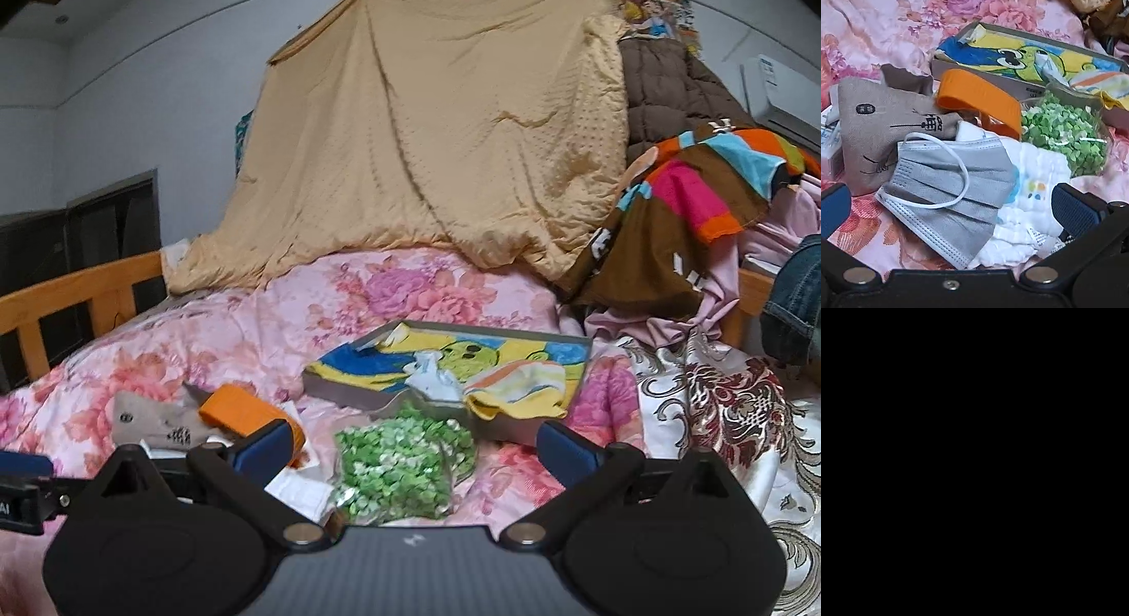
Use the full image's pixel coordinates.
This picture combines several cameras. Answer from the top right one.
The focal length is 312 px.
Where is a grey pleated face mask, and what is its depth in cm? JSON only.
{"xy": [948, 199], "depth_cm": 21.5}
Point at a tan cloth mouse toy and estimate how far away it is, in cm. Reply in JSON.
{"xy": [881, 128], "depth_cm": 23.9}
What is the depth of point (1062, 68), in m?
0.611
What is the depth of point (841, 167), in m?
0.292
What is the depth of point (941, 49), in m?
0.541
